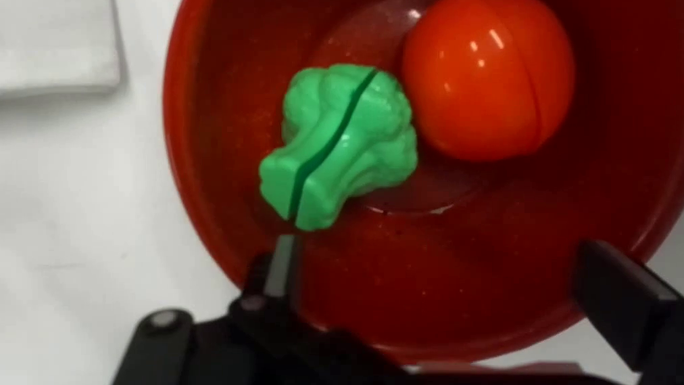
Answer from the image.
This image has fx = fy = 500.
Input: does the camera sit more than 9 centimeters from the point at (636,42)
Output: yes
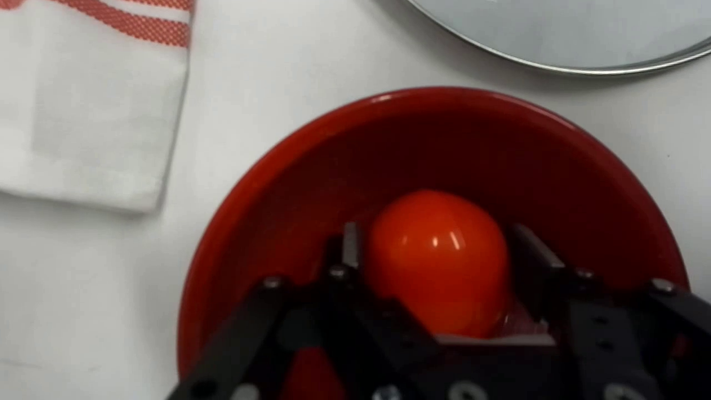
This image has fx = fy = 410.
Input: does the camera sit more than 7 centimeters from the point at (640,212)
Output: yes
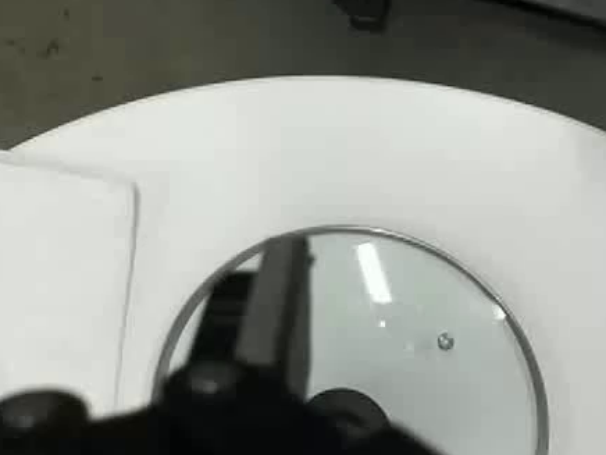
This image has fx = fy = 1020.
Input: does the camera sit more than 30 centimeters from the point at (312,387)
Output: yes
